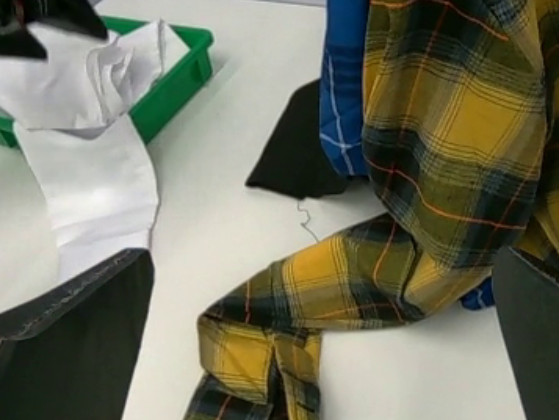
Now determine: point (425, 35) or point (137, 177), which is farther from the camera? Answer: point (137, 177)
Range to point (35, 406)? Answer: 9.6 cm
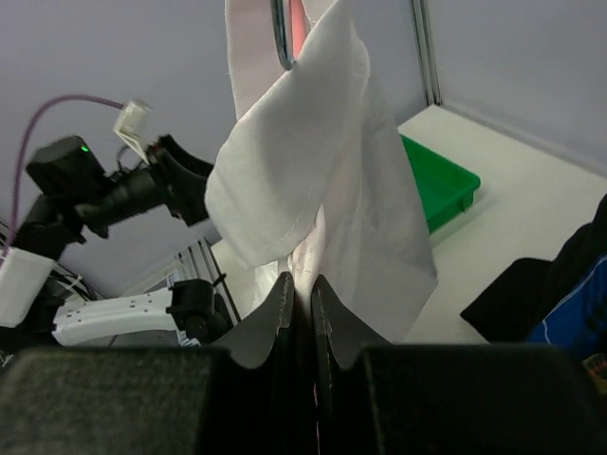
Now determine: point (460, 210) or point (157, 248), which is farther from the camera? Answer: point (157, 248)
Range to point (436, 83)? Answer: 98.3 cm
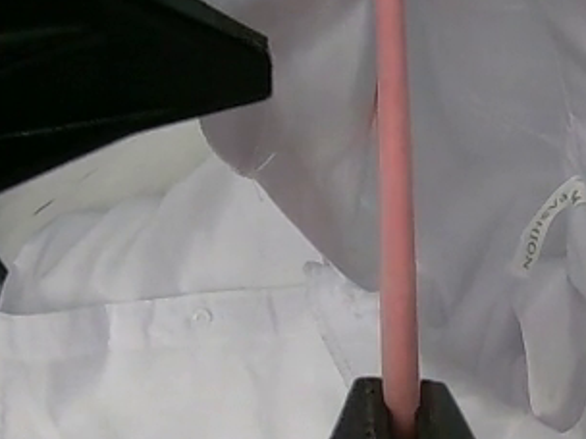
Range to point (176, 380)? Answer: 45.1 cm
